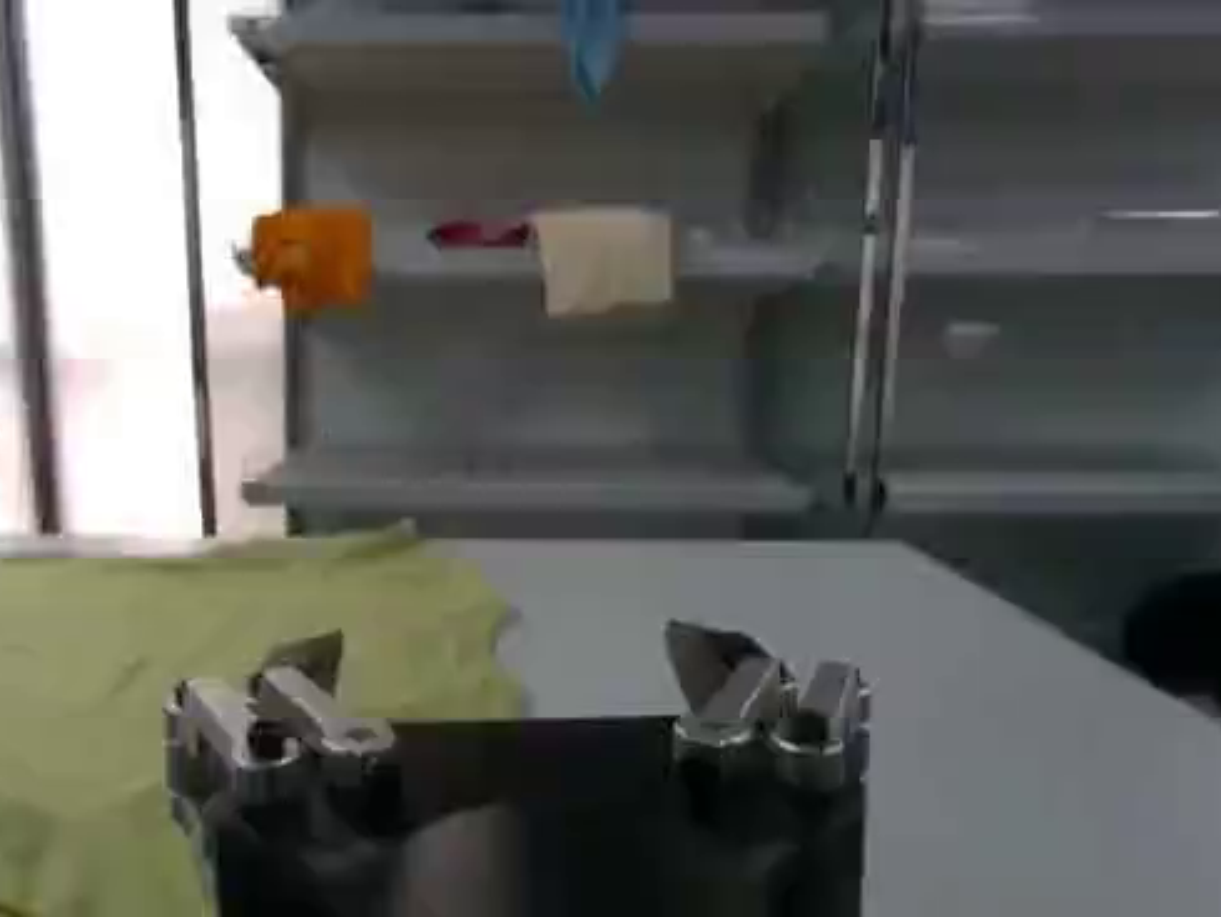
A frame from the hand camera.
(1) Would the cloth at (x=606, y=247) make it through a 0.13 meters-wide passage? Write 1 for yes and 0 for no.
Solution: 0
(2) Tell me the distance from the viewpoint to the cloth at (x=606, y=247).
Solution: 1.23 meters.
